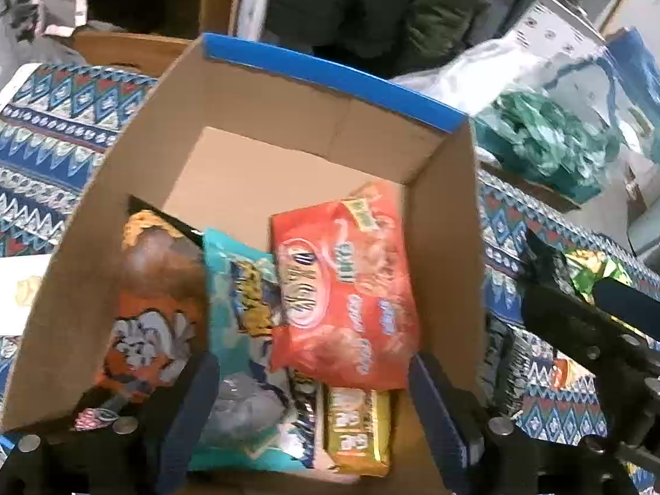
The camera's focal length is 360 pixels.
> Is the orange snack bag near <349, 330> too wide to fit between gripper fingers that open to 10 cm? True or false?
False.
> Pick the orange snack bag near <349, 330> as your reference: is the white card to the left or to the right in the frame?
Left.
